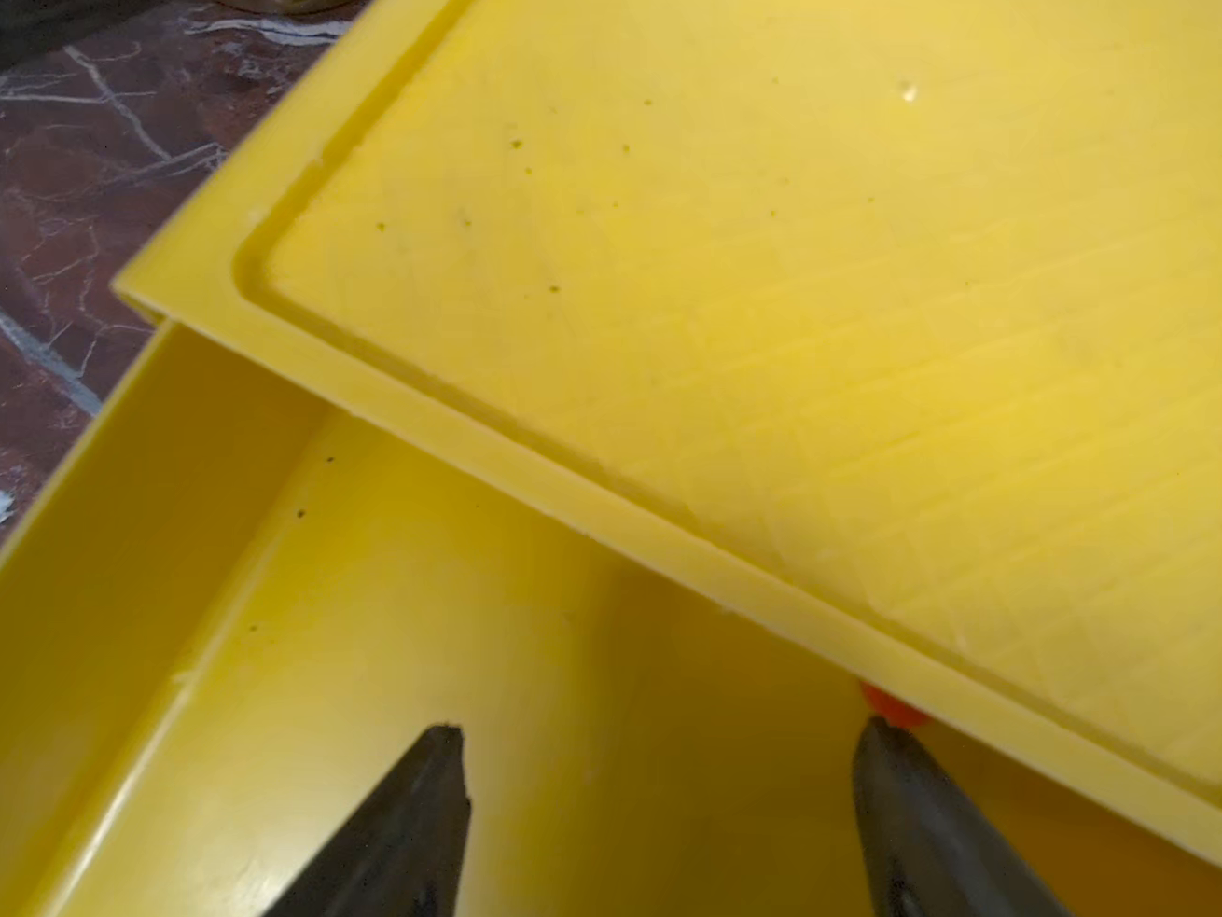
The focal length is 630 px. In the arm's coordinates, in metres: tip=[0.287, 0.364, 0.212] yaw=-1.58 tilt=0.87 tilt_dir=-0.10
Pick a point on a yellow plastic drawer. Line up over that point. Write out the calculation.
Yellow plastic drawer: at (796, 205)
Where the gripper would land: (640, 730)
Gap right in the image ≈ 0.021 m
Gap up in the image ≈ 0.082 m
Image right, in the arm's axes = (cos(yaw), sin(yaw)) = (cos(-1.58), sin(-1.58)) = (-0.009, -1.000)
Image up, in the arm's axes = (-sin(yaw), cos(yaw)) = (1.000, -0.009)
Move = gap right · image right + gap up · image up = 0.021 · (-0.009, -1.000) + 0.082 · (1.000, -0.009) = (0.082, -0.022) m
Goal = tip + move = (0.287, 0.364) + (0.082, -0.022) = (0.369, 0.342) m
Distance to move = √(0.082² + (-0.022)²) = 0.085 m
Lined up before moving (within 0.02 m)? 0.085 ≥ 0.02, so no
